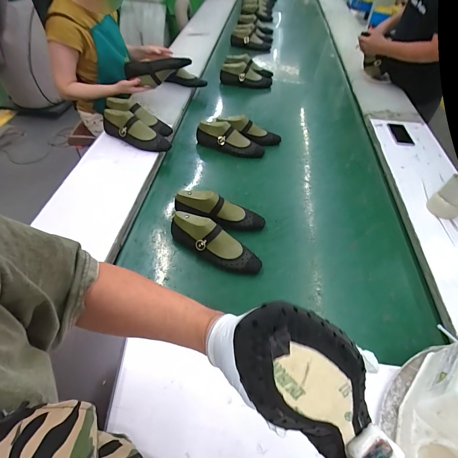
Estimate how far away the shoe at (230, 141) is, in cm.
120.9
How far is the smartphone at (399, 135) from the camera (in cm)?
126.8
